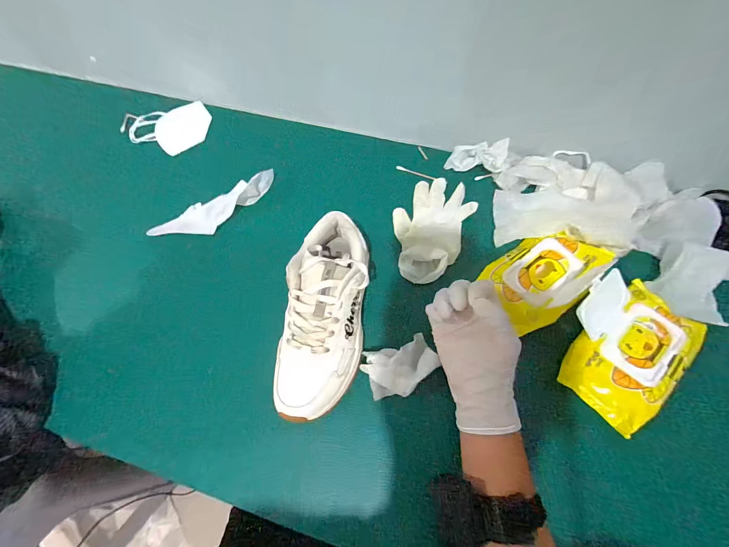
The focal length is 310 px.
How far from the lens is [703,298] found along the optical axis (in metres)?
0.426

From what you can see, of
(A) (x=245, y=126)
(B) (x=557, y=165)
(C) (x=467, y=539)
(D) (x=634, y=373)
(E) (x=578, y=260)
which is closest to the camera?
(C) (x=467, y=539)

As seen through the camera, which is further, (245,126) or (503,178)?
(245,126)

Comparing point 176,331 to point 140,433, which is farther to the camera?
point 176,331

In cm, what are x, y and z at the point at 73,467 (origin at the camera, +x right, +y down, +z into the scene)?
(-57.5, 38.2, 61.1)

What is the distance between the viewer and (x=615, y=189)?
462 millimetres

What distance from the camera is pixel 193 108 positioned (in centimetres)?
63.3

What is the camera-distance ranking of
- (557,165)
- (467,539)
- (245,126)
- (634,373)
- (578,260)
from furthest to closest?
(245,126) → (557,165) → (578,260) → (634,373) → (467,539)

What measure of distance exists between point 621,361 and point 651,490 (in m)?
0.321

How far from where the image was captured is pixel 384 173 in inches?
22.13

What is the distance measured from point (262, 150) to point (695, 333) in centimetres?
70.4

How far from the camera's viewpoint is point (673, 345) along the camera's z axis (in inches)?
14.41

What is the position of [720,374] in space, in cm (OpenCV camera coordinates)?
(52.7, 15.0, 45.9)

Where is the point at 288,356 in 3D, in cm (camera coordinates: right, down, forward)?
(-8.7, 9.5, 35.4)

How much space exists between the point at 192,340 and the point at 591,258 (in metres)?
0.562

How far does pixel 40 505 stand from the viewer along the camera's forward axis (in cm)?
57.9

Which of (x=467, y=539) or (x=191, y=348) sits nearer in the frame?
(x=467, y=539)

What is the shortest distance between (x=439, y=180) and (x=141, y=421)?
544 millimetres

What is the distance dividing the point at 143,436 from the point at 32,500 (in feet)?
1.445

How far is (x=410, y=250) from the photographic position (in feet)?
1.528

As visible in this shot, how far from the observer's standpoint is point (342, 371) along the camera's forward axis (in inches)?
14.46

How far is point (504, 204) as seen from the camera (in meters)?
0.499

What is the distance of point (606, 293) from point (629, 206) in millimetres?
154
